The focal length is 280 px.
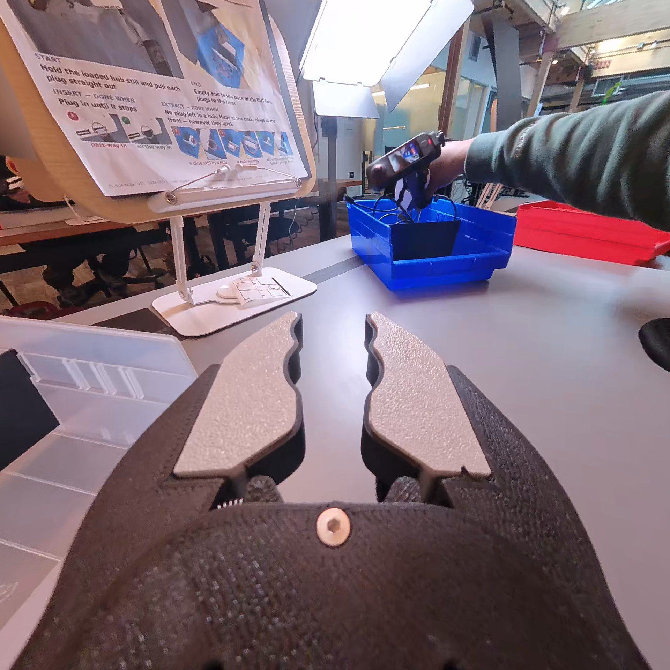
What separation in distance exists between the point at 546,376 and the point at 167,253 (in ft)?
7.531

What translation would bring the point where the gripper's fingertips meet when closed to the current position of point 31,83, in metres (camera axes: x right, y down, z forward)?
(-0.235, -0.187, 0.075)

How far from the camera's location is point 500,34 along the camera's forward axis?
88.0cm

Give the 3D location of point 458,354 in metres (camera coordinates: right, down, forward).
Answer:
(0.141, 0.022, 0.320)

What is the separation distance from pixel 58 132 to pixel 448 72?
239.25 inches

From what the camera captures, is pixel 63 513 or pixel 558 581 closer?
pixel 558 581

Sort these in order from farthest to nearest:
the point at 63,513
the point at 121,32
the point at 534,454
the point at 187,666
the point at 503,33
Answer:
the point at 503,33
the point at 121,32
the point at 63,513
the point at 534,454
the point at 187,666

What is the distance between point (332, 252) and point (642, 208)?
49.3 cm

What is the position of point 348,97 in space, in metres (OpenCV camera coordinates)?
(0.030, -0.551, 0.651)

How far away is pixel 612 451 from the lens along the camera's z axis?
0.213 metres

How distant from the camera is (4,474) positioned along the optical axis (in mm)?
206

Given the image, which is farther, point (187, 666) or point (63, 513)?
point (63, 513)

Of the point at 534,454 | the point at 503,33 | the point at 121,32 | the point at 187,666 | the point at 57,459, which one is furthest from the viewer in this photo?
the point at 503,33

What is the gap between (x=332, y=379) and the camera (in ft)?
0.941

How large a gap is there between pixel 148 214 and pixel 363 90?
656 millimetres

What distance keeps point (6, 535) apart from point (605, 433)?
425 mm

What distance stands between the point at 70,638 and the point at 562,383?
35.1 cm

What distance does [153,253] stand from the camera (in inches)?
101.46

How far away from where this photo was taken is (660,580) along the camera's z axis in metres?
0.149

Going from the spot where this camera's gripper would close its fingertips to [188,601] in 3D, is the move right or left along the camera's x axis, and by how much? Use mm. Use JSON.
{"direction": "left", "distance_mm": 21}

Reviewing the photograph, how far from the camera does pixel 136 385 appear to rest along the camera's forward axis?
192mm

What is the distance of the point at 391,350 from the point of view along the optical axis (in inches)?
3.96

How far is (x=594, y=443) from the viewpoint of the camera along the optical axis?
0.219m

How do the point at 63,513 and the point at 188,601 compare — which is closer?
the point at 188,601

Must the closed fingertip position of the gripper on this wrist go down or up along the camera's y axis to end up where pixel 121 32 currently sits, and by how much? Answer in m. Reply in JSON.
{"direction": "up", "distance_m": 0.272}

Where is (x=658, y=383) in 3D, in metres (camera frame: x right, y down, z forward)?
(0.314, 0.047, 0.273)

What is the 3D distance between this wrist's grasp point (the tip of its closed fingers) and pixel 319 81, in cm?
72.5
